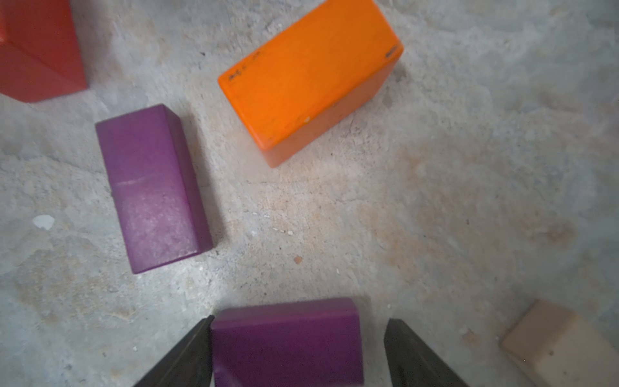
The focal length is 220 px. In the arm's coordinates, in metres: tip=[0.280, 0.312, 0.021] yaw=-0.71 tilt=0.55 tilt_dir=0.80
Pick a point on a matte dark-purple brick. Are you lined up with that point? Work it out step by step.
Matte dark-purple brick: at (288, 344)
Where the gripper would land: (304, 323)
Error right in the picture: about -0.007 m
Error up in the picture: about -0.004 m
Picture right, in the arm's axes = (cos(yaw), sin(yaw)) = (cos(-0.71), sin(-0.71)) = (0.758, -0.652)
Picture up, in the arm's axes = (-sin(yaw), cos(yaw)) = (0.652, 0.758)
Move = error right * picture right + error up * picture up = -0.007 * (0.758, -0.652) + (-0.004) * (0.652, 0.758) = (-0.008, 0.002) m
Target = tip + move = (0.280, 0.312) + (-0.008, 0.002) = (0.272, 0.314) m
Distance to move = sqrt((-0.008)^2 + 0.002^2) = 0.008 m
Lined up (within 0.02 m)? 0.008 < 0.02, so yes
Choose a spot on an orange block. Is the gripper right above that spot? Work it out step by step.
Orange block: at (312, 77)
Where the gripper would land: (304, 323)
Error right in the picture: about 0.001 m
Error up in the picture: about 0.086 m
Picture right, in the arm's axes = (cos(yaw), sin(yaw)) = (cos(-0.71), sin(-0.71)) = (0.758, -0.652)
Picture up, in the arm's axes = (-sin(yaw), cos(yaw)) = (0.652, 0.758)
Move = error right * picture right + error up * picture up = 0.001 * (0.758, -0.652) + 0.086 * (0.652, 0.758) = (0.057, 0.065) m
Target = tip + move = (0.280, 0.312) + (0.057, 0.065) = (0.337, 0.377) m
Distance to move = sqrt(0.057^2 + 0.065^2) = 0.086 m
Lined up (within 0.02 m)? 0.086 >= 0.02, so no
